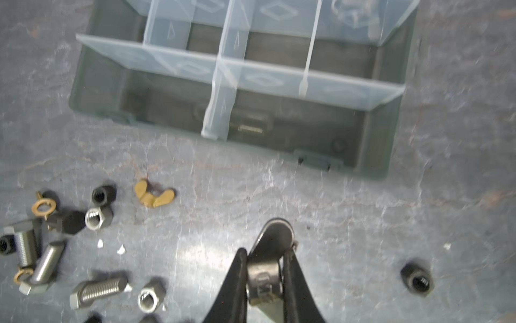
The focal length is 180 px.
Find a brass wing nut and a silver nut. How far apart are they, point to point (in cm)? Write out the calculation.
Brass wing nut: at (151, 201), depth: about 20.1 cm
Silver nut: at (99, 216), depth: about 21.8 cm
Difference across the image: about 7.6 cm
Depth difference = 21.8 - 20.1 = 1.7 cm
Straight-line distance = sqrt(difference across the image^2 + depth difference^2) = sqrt(7.6^2 + 1.7^2) = 7.8 cm
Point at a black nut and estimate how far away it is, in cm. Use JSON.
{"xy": [104, 193], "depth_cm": 21.2}
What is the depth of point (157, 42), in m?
0.176
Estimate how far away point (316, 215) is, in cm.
19.0
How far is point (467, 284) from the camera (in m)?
0.170
